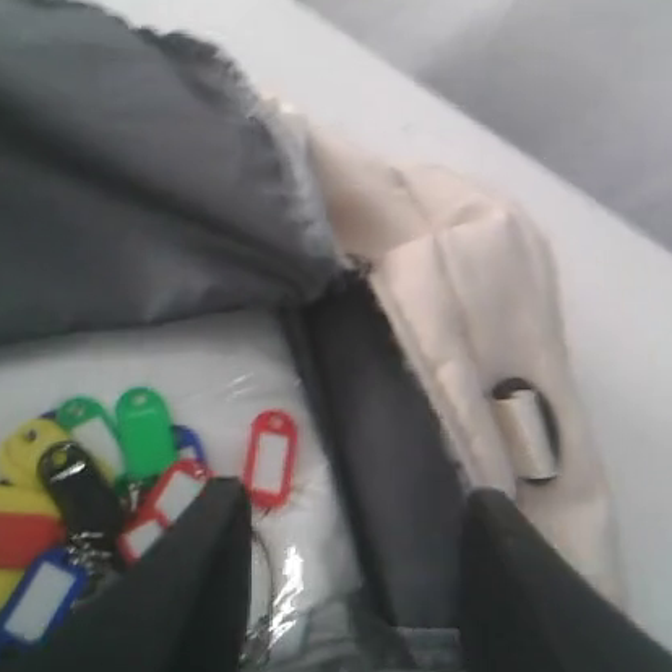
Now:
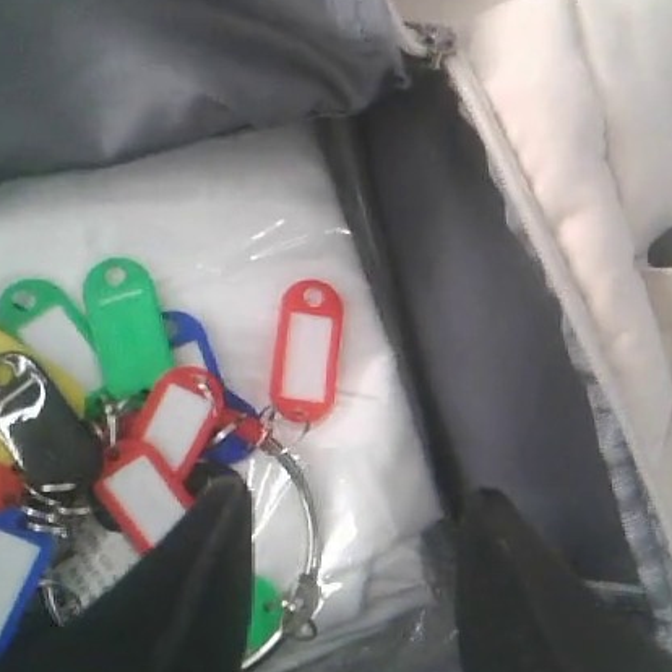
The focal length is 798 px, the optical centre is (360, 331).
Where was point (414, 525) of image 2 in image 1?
[342, 588]
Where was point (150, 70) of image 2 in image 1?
[182, 268]
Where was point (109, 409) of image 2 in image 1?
[132, 486]
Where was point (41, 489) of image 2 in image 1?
[80, 535]
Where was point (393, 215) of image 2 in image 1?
[332, 369]
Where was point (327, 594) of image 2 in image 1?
[278, 636]
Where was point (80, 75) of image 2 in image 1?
[136, 268]
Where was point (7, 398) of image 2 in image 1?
[61, 472]
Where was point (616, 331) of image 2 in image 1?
[473, 434]
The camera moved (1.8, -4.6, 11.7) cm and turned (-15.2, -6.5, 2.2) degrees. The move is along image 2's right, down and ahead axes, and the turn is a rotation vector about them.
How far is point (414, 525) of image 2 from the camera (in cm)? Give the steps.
In image 1: (342, 588)
Lens distortion: small
With the camera's turn undone = (342, 588) rotated by (15.2, 6.5, -2.2) degrees = (437, 367)
Shift in y = 367 - 525 = -158 px
Pixels from centre = 367 - 331 = 36 px
Depth = (focal length * move down - pixels from centre * move ahead) / shift = (798 * (-4.6) - 36 * 11.7) / (-158) = (-3670.8 - 421.2) / (-158) = -4092 / (-158) = 25.9 cm
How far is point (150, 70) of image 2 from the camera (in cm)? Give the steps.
In image 1: (182, 268)
Lens distortion: small
With the camera's turn undone = (182, 268) rotated by (15.2, 6.5, -2.2) degrees = (262, 54)
Shift in x = 262 - 150 = 112 px
Pixels from centre = 262 - 360 = -98 px
Depth = (focal length * move right - pixels from centre * move ahead) / shift = (798 * 1.8 - (-98) * 11.7) / 112 = (1436.4 - (-1146.6)) / 112 = 2583 / 112 = 23.1 cm
